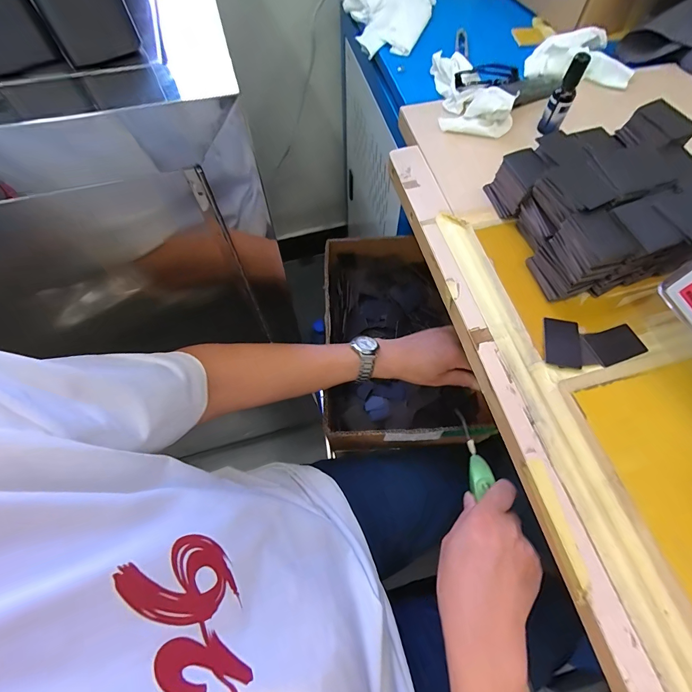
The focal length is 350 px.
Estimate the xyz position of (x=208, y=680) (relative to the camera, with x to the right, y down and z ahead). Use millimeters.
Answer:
(-76, 186, 189)

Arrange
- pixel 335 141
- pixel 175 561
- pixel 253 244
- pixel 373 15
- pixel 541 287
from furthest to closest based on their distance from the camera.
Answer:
pixel 335 141 > pixel 373 15 > pixel 253 244 > pixel 541 287 > pixel 175 561

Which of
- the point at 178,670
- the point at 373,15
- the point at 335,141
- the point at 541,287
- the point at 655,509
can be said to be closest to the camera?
the point at 178,670

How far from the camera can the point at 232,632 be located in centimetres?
22.3

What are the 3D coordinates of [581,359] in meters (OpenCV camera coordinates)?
(0.234, 0.015, 0.341)

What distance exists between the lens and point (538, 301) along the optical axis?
37.5 centimetres

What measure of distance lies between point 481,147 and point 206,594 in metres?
0.582

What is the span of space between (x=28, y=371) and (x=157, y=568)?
14.2 cm

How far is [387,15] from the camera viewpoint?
646 millimetres

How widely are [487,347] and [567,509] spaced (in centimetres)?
15.9

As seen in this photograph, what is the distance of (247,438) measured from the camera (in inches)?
41.28

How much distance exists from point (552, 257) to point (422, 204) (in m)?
0.169

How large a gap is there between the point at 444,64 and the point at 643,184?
1.203ft

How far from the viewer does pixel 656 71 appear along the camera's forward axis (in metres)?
0.558

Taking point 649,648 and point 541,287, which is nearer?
point 649,648

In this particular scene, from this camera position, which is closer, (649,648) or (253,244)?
(649,648)

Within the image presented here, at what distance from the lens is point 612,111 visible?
53.5 cm

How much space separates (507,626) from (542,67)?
0.729 meters

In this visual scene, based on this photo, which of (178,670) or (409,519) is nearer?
(178,670)

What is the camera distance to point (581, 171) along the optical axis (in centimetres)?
35.4

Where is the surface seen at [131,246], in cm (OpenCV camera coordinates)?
(-27.2, -12.5, 46.7)

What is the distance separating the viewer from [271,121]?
36.95 inches

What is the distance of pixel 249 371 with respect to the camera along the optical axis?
1.332 ft
